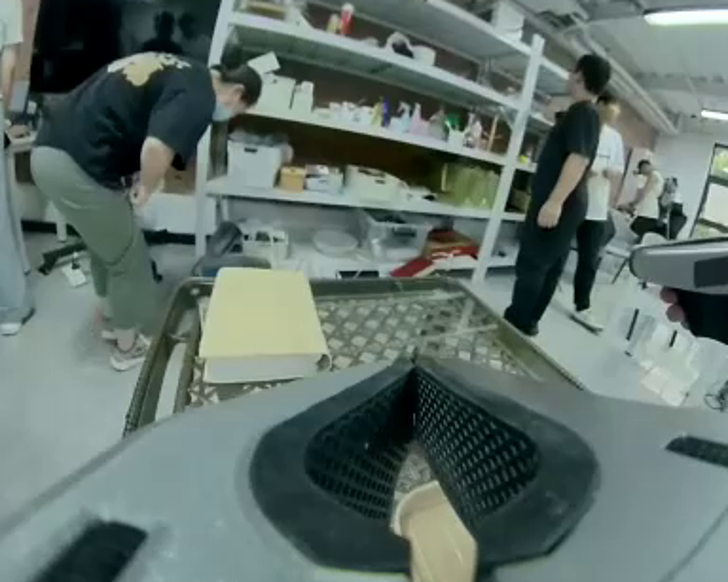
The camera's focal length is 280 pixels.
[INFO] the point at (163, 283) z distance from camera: 1518 mm
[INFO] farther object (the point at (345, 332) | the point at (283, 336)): the point at (345, 332)
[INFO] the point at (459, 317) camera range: 587 mm
